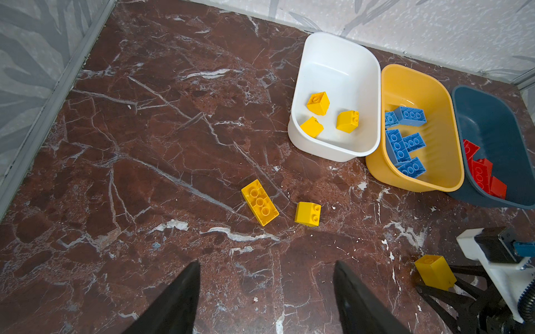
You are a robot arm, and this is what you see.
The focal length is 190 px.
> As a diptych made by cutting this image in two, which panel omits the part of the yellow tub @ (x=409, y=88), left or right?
Left.
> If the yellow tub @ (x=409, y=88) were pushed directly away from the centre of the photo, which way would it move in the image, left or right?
Right.
